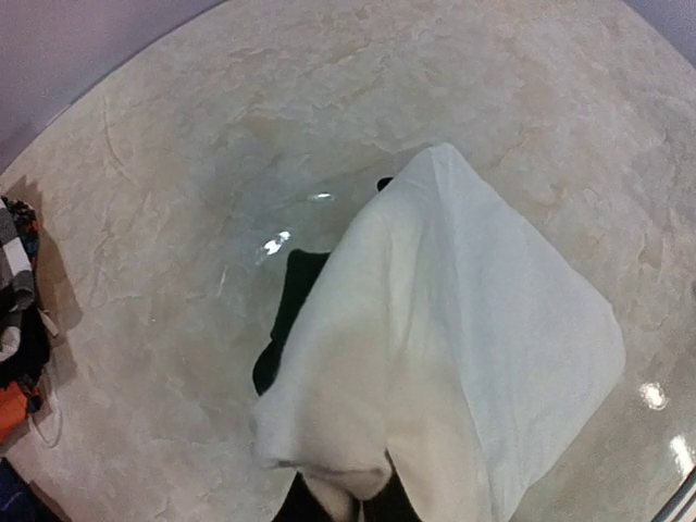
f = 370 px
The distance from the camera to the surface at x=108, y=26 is 31.7 cm.
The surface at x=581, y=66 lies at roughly 30.7 cm from the camera.
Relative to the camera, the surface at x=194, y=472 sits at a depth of 22.8 cm.
